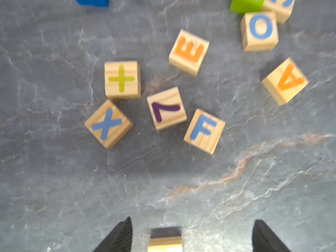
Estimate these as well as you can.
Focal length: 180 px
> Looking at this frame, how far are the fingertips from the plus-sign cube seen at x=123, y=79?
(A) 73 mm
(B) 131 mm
B
